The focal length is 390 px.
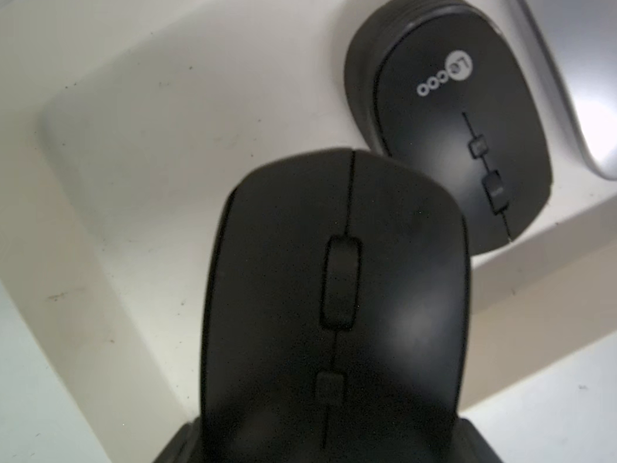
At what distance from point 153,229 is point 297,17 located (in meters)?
0.10

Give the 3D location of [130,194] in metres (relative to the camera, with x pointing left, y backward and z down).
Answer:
(0.077, -0.177, -0.015)

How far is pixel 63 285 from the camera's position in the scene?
161mm

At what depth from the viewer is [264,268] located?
90mm

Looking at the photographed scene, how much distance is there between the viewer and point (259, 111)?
0.549 ft

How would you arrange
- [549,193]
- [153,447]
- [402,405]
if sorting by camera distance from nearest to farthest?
[402,405] → [549,193] → [153,447]

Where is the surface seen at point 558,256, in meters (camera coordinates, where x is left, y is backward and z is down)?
(-0.111, -0.169, 0.010)

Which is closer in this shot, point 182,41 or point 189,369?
point 182,41

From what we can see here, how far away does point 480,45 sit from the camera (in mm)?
129

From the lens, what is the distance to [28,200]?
0.540 ft

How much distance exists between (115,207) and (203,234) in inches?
1.57

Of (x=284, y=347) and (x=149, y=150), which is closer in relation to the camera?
(x=284, y=347)

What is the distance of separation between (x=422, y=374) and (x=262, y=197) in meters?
0.05

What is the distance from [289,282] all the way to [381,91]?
0.08 metres

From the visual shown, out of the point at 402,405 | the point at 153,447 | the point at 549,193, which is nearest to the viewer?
the point at 402,405

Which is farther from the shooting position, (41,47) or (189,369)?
(189,369)

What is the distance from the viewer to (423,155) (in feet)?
0.45

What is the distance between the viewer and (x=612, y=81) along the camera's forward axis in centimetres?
13.8

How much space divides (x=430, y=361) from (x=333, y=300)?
0.081ft

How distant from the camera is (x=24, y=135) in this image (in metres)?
0.17

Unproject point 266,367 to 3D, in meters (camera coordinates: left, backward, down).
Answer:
(0.009, -0.089, 0.028)

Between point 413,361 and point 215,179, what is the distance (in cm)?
11.8

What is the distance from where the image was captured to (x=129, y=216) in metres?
0.18
